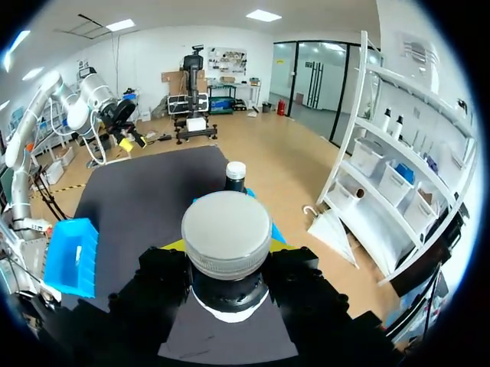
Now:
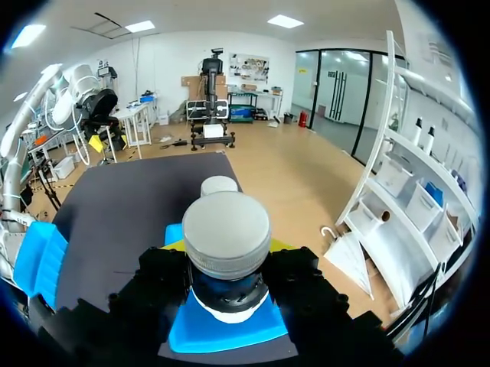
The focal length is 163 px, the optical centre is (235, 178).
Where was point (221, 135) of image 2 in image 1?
[204, 128]
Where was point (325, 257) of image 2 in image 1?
[308, 232]
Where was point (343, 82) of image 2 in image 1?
[320, 72]
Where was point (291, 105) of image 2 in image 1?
[269, 94]
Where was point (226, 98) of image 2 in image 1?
[205, 91]
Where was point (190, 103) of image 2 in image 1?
[171, 98]
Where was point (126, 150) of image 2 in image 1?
[113, 149]
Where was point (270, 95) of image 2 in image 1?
[248, 86]
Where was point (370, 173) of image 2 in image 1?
[345, 156]
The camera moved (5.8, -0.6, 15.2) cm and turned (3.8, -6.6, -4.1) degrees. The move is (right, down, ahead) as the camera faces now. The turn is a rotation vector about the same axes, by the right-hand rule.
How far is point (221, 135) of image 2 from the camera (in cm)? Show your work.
In image 1: (204, 128)
Lens distortion: small
Without the rotation = (204, 128) rotated by (-3.8, 6.6, 4.1) degrees = (227, 139)
Disparity in x = 227 - 221 = 6 px, too small to triangulate
Depth by eye ≈ 243.6 cm
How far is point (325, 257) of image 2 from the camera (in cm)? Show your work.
In image 1: (308, 232)
Lens distortion: too large to triangulate
Depth by eye ≈ 105.2 cm
